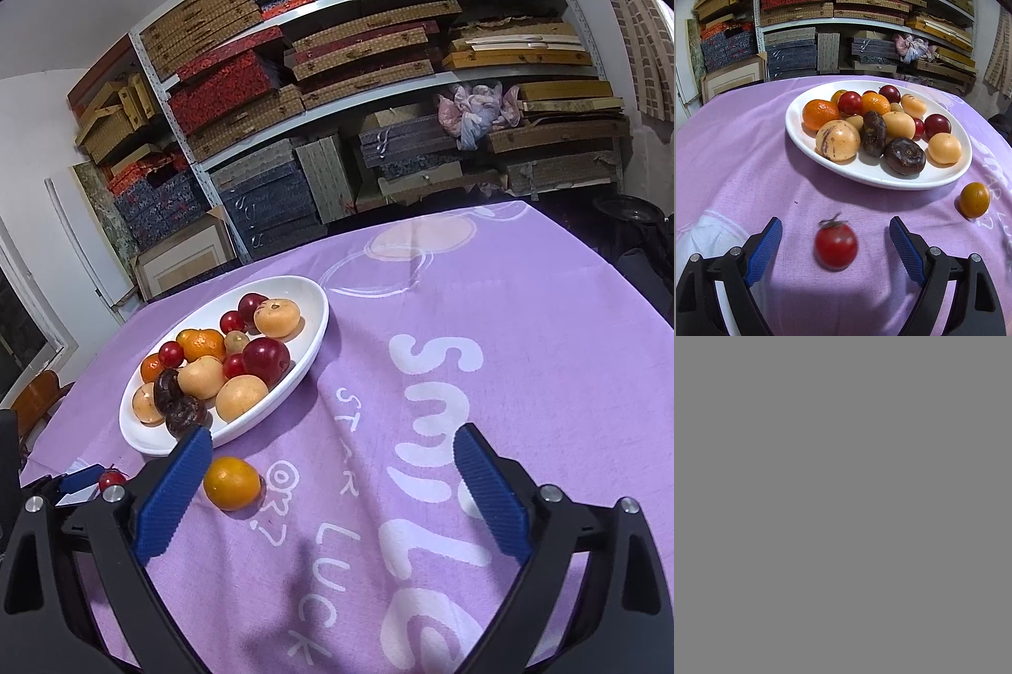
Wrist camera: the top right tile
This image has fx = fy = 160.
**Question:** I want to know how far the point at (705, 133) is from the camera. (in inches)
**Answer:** The depth is 8.7 inches.

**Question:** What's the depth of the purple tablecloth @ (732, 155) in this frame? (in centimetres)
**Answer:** 18.2 centimetres.

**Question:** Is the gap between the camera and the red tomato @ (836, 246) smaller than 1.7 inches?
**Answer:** nope

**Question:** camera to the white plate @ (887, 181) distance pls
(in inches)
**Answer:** About 4.5 inches from the camera.

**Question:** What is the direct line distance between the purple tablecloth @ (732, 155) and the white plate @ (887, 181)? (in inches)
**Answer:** It comes to 8.0 inches.

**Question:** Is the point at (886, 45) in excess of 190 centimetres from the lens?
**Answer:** nope

